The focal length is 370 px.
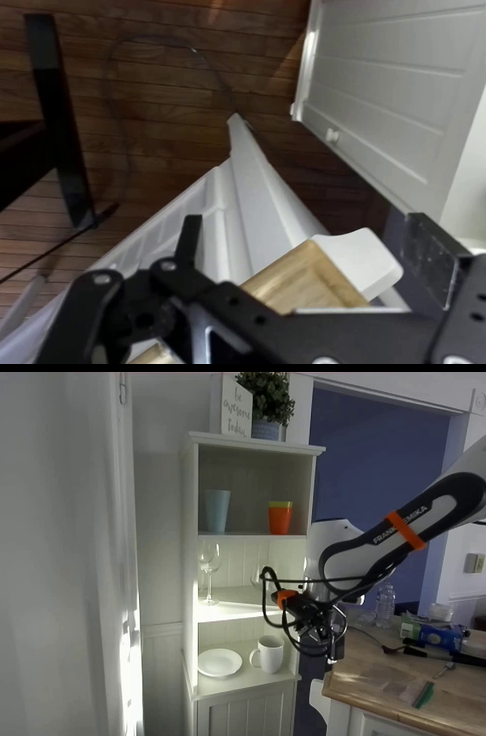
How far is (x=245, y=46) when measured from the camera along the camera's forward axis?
1.155 meters

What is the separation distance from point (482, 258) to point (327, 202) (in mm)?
1273

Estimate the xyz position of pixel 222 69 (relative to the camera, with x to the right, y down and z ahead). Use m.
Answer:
(-0.067, -0.355, 1.171)

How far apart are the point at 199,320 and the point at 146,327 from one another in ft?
0.105

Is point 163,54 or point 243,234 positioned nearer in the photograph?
point 243,234

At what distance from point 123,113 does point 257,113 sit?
1.418 feet

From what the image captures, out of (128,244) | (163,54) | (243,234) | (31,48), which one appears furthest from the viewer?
(163,54)

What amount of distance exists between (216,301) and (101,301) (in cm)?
3.1

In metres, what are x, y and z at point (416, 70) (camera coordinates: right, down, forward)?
(0.237, -0.153, 0.515)

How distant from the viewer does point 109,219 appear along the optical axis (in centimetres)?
130.7

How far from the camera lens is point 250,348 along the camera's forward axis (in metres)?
0.078

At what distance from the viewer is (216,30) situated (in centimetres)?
113.2

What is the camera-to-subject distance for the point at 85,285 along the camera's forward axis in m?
0.102

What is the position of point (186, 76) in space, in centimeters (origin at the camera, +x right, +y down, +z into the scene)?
(-17.8, -33.1, 116.8)

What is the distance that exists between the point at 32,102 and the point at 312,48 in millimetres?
859

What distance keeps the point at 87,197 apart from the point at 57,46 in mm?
452

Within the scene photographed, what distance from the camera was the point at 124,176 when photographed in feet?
4.124

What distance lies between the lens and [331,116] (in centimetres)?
85.6

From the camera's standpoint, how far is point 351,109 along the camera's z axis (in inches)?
28.73

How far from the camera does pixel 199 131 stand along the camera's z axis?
123.2cm

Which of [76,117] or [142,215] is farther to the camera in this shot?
[142,215]

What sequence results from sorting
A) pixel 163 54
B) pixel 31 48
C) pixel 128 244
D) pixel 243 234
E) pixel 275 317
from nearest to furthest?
1. pixel 275 317
2. pixel 243 234
3. pixel 128 244
4. pixel 31 48
5. pixel 163 54

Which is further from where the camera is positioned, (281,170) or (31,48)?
(281,170)
